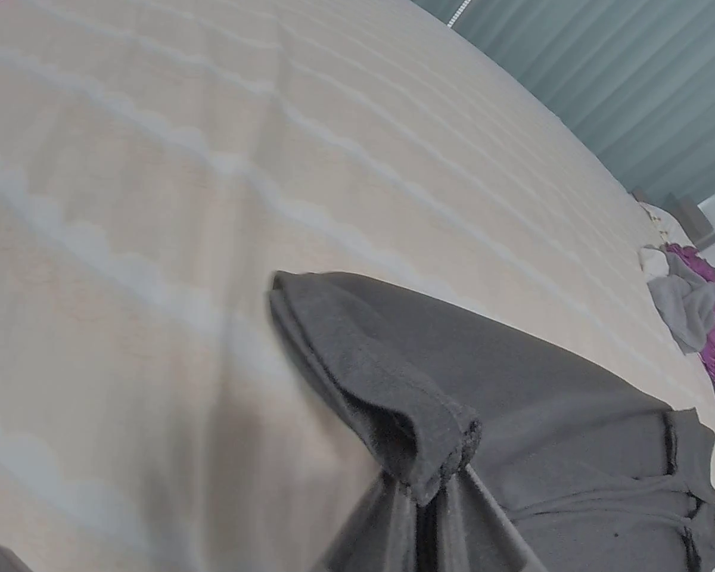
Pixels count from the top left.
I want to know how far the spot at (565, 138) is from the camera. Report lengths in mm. About 738mm.
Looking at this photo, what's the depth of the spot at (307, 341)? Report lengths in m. About 0.119m.
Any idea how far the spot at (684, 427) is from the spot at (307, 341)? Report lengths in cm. About 42.3cm.
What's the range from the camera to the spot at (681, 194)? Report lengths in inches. About 44.4in.
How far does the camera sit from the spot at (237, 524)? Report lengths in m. About 0.082m.
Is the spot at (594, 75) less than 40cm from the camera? No.
